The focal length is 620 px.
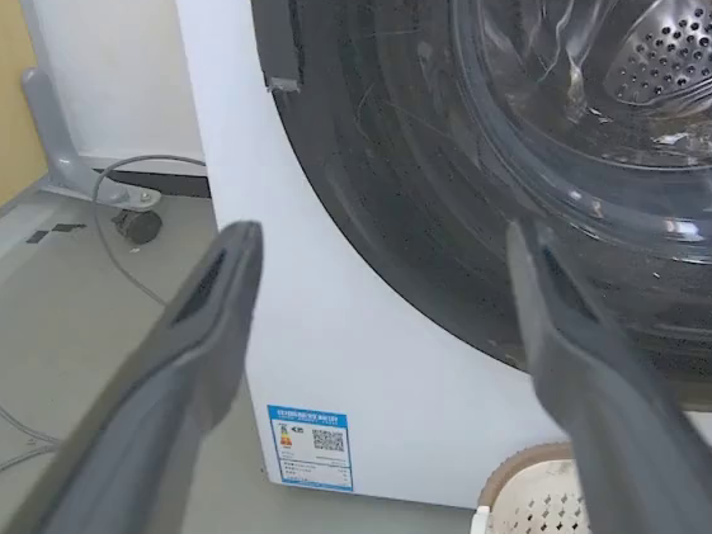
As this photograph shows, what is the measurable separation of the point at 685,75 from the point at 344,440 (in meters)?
0.390

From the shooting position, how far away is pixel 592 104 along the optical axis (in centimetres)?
36.7

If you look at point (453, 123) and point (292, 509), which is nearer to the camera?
point (453, 123)

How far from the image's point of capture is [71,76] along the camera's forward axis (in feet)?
3.342

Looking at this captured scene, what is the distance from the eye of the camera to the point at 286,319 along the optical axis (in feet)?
1.545

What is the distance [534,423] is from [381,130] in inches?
10.90

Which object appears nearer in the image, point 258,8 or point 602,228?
point 258,8

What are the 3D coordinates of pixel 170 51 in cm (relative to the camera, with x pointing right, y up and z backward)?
(-29.1, 33.7, -96.0)

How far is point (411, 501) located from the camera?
0.620 meters

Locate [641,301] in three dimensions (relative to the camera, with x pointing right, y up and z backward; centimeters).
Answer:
(17.5, -2.2, -37.4)

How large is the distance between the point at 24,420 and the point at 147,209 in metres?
0.384

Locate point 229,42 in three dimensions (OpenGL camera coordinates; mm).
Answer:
(-72, 126, -342)

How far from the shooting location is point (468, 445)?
1.705 ft

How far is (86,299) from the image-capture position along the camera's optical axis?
36.28 inches

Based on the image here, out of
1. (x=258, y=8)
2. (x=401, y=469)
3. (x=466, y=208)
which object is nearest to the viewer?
(x=258, y=8)

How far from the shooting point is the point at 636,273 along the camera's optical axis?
37.6 cm

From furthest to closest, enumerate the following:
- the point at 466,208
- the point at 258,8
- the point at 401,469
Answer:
1. the point at 401,469
2. the point at 466,208
3. the point at 258,8

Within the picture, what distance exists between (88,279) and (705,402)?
842mm

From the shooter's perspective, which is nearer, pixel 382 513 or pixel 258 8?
pixel 258 8

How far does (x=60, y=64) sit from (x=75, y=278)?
0.354 m

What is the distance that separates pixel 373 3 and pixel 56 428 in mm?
636

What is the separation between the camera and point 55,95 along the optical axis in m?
1.018

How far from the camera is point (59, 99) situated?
1030 mm
